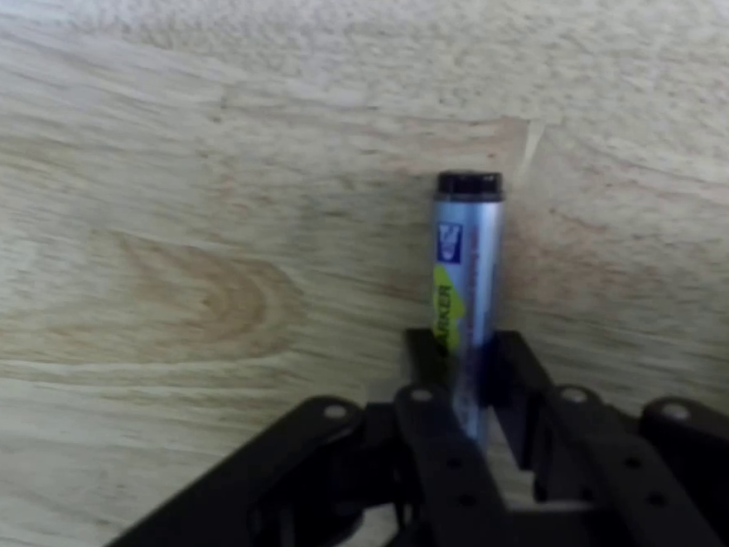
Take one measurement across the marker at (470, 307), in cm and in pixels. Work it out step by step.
Actual size ≈ 1.6 cm
Edges: (432, 305), (492, 309)
Size in pixels = sqrt((492 - 432)^2 + (309 - 305)^2) = 60 px
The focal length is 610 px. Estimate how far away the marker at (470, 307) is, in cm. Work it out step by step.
Distance from the camera = focal length * actual size / size in pixels = 610 * 1.6 / 60 = 16.3 cm
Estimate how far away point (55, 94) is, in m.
0.161
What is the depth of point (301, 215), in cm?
16.9
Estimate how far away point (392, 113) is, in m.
0.162
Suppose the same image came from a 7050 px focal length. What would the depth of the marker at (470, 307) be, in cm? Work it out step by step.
Distance from the camera = focal length * actual size / size in pixels = 7050 * 1.6 / 60 = 188.0 cm
